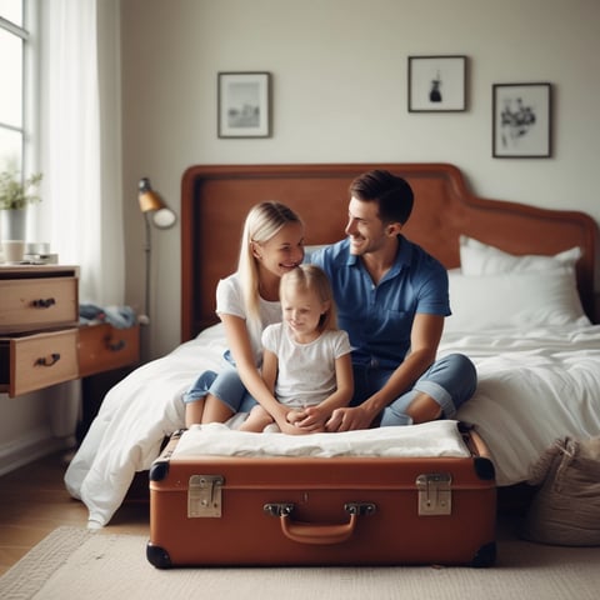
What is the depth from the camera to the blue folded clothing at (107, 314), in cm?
365.4
